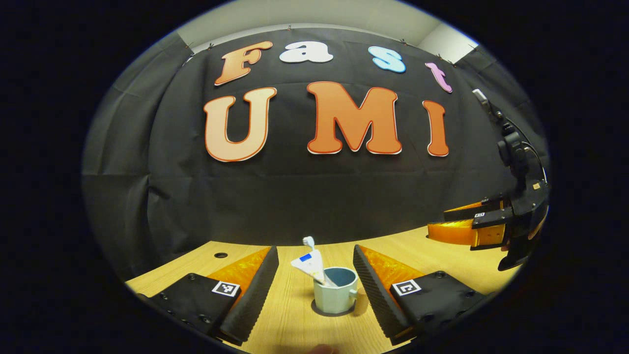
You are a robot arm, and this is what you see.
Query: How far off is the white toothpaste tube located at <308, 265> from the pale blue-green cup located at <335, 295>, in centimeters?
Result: Roughly 8.6 centimeters in a straight line.
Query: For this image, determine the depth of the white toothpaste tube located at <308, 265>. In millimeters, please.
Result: It's 211 millimeters away.
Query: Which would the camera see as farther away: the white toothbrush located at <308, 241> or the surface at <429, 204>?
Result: the surface at <429, 204>
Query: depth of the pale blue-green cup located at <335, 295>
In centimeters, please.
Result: Around 20.2 centimeters.
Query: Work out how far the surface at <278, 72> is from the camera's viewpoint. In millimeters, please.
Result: Roughly 484 millimeters.
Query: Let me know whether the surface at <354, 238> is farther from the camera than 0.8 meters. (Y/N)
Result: N.
